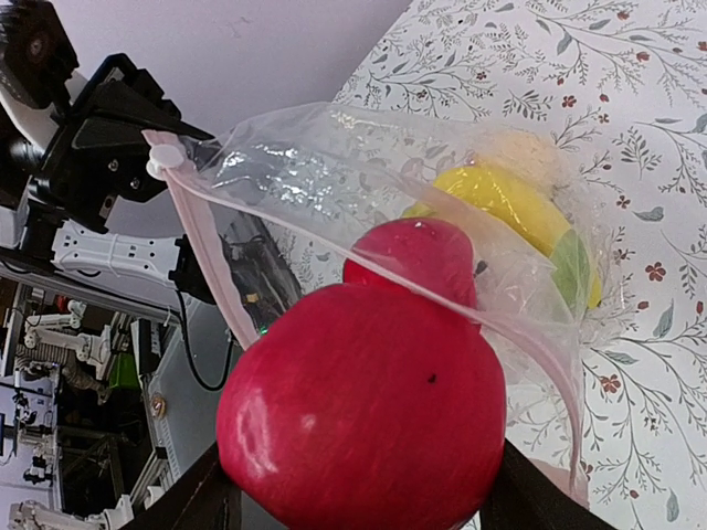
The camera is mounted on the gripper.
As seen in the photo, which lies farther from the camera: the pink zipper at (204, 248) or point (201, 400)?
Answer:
point (201, 400)
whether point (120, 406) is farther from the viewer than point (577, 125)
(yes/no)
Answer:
yes
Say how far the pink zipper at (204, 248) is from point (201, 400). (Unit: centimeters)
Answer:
58.8
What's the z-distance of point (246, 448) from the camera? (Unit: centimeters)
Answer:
6.6
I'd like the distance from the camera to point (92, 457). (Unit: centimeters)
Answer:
255.0
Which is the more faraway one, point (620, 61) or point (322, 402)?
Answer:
point (620, 61)
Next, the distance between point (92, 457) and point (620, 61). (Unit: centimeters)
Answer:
404.5
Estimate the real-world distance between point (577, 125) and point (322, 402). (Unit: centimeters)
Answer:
37.3
